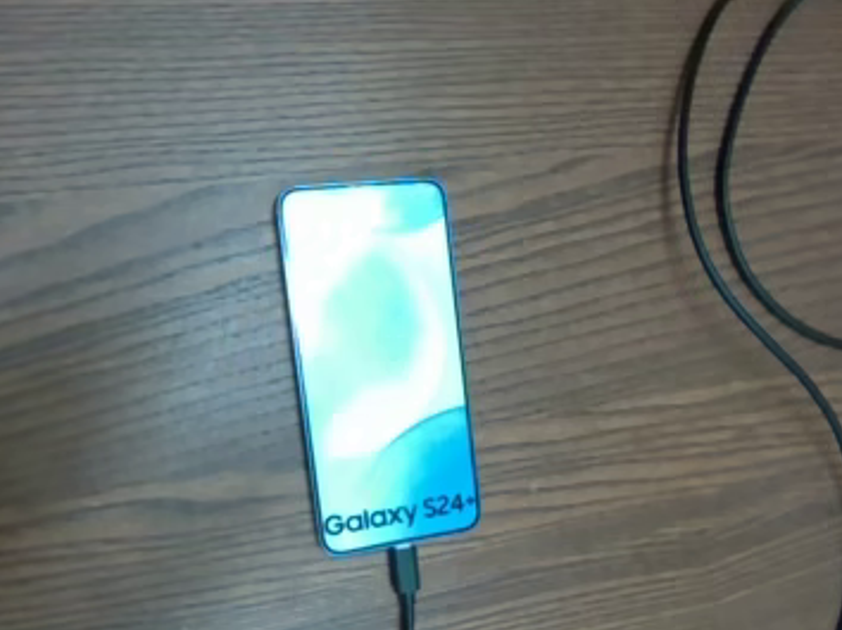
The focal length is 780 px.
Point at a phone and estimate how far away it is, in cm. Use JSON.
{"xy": [367, 257], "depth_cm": 33.2}
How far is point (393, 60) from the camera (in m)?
0.339
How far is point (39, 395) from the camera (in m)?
0.307
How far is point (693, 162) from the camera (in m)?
0.386
